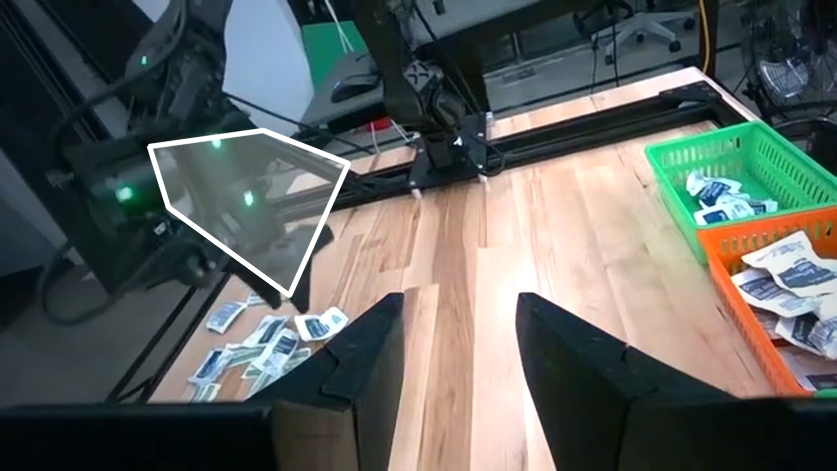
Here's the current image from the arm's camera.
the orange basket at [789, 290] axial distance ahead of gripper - 175 millimeters
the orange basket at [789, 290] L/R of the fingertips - right
